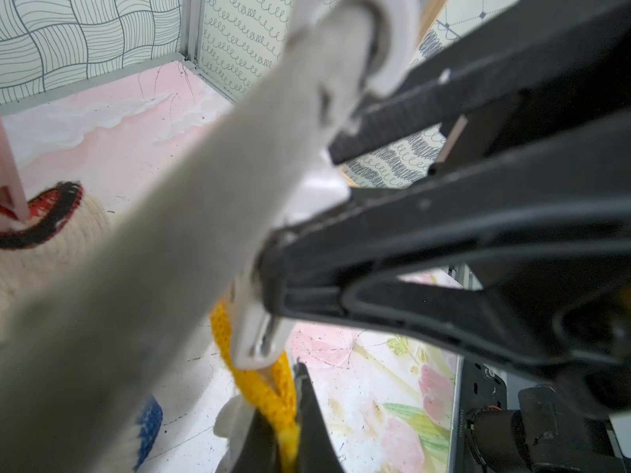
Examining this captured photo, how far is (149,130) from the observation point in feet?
1.29

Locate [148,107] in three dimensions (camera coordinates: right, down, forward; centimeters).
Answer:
(-28.2, -20.3, 41.3)

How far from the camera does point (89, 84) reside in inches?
15.38

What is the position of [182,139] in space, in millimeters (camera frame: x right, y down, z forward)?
(-220, -150, 413)

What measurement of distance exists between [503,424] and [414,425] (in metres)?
0.10

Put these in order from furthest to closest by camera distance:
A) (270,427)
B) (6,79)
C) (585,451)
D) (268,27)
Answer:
(268,27), (6,79), (585,451), (270,427)

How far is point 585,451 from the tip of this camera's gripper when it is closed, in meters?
0.33

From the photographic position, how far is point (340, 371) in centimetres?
35.0

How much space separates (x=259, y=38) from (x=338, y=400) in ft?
1.93

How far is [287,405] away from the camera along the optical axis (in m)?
0.07

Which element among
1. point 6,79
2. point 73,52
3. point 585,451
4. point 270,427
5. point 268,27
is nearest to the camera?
point 270,427

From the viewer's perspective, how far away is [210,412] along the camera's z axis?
263 millimetres

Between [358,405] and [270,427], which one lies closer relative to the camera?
[270,427]

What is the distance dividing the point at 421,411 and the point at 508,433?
0.294 feet

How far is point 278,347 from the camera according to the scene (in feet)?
0.22

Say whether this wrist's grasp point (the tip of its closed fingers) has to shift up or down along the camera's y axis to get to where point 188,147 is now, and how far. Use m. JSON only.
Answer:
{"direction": "up", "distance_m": 0.185}

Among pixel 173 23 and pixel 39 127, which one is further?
pixel 173 23

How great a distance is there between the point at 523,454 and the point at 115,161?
0.59 m

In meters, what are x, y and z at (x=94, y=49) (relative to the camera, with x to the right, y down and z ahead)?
(-0.360, -0.285, 0.386)

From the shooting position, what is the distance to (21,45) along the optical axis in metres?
0.30

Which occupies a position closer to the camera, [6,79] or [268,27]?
[6,79]

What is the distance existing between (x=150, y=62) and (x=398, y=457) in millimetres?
712

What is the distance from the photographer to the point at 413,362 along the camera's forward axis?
0.41m

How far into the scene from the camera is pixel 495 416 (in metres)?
0.36

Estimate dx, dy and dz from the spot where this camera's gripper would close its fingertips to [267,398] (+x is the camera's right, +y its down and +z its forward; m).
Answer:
(-0.002, -0.009, -0.027)

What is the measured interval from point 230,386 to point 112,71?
0.52m

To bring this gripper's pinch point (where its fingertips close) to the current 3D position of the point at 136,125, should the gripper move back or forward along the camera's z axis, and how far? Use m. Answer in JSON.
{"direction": "forward", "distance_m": 0.290}
